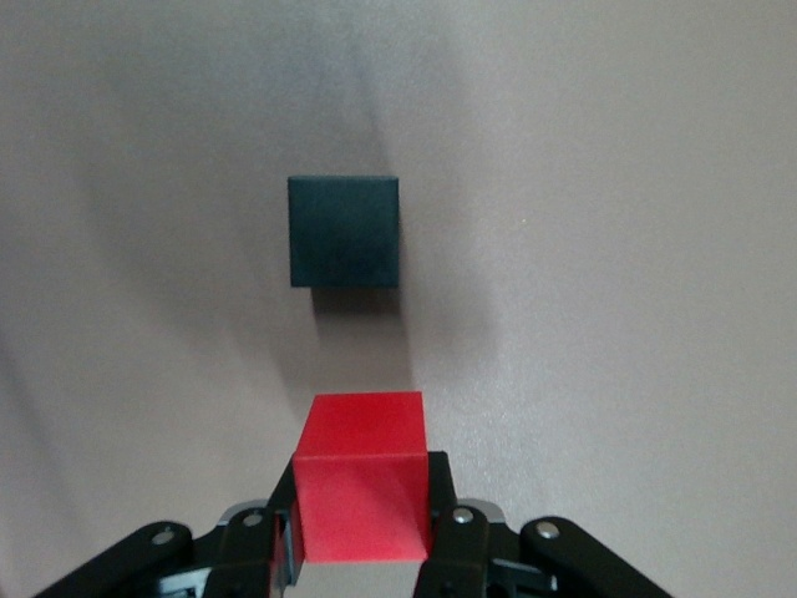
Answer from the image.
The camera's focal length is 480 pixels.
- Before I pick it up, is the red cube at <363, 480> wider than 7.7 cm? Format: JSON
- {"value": false}
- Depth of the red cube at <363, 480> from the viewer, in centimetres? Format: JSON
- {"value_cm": 12.3}
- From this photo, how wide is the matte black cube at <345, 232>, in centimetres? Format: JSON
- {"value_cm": 3.4}
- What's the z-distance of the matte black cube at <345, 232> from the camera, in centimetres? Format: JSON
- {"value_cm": 15.0}
